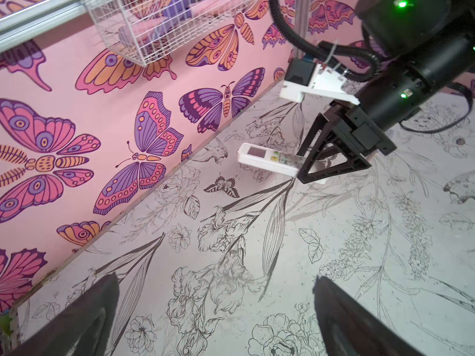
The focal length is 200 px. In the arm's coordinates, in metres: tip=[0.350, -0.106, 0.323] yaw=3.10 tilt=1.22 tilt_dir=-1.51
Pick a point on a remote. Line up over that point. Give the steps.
Remote: at (267, 160)
Going straight down, the gripper lands at: (261, 344)
Gap right in the image ~ 0.053 m
Gap up in the image ~ 0.186 m
Image right, in the arm's axes = (cos(yaw), sin(yaw)) = (cos(3.10), sin(3.10)) = (-0.999, 0.042)
Image up, in the arm's axes = (-sin(yaw), cos(yaw)) = (-0.042, -0.999)
Move = gap right * image right + gap up * image up = 0.053 * (-0.999, 0.042) + 0.186 * (-0.042, -0.999) = (-0.061, -0.184) m
New position = tip + move = (0.350, -0.106) + (-0.061, -0.184) = (0.289, -0.290) m
Length of the move = sqrt((-0.061)**2 + (-0.184)**2) = 0.194 m
Lined up to begin with (within 0.02 m)? 0.194 >= 0.02, so no
